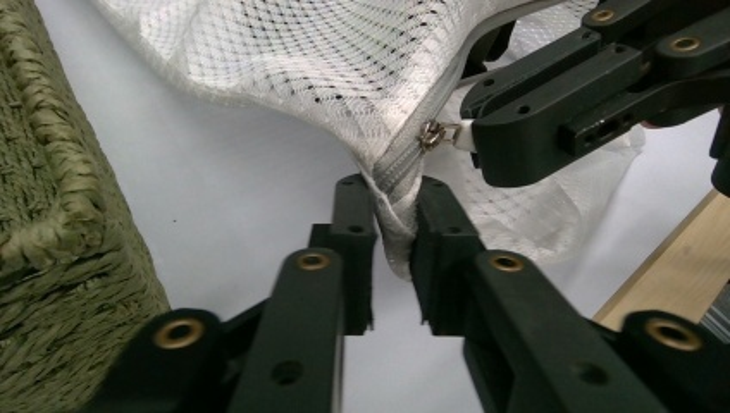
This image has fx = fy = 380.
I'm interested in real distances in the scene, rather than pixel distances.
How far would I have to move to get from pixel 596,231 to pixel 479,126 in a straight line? 21.7cm.
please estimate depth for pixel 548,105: 8.5cm.
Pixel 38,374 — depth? 9.7cm.
